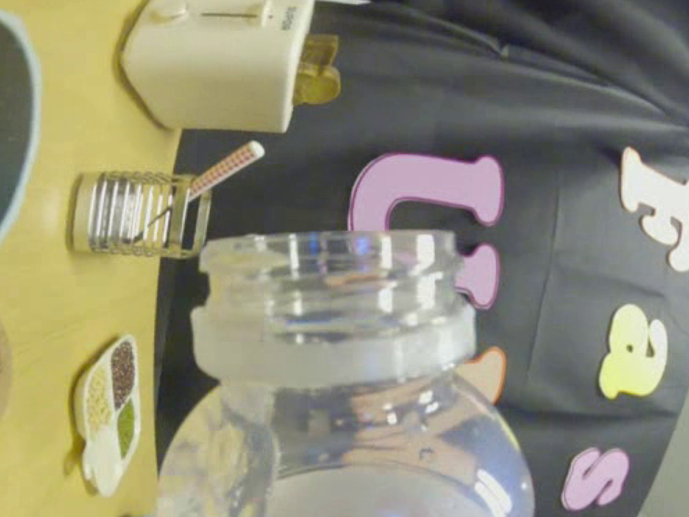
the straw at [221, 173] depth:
31 centimeters
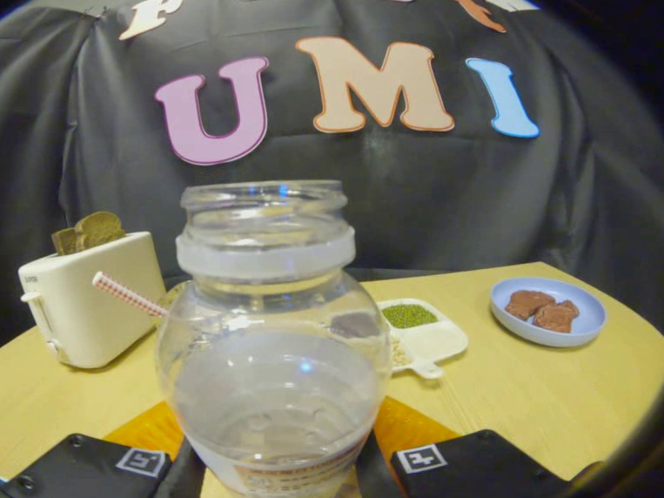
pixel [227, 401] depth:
6 centimeters
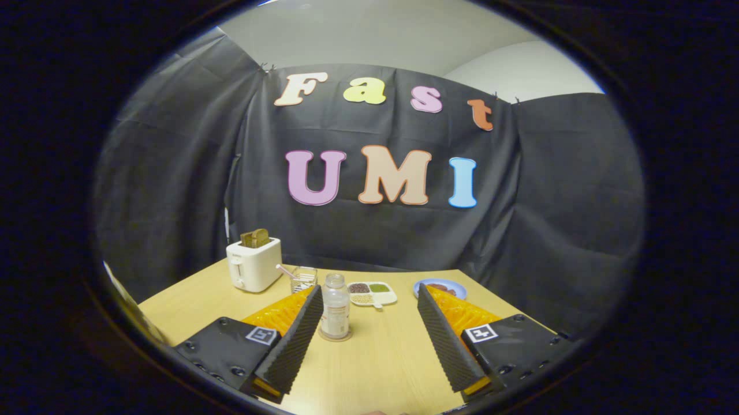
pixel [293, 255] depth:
88 centimeters
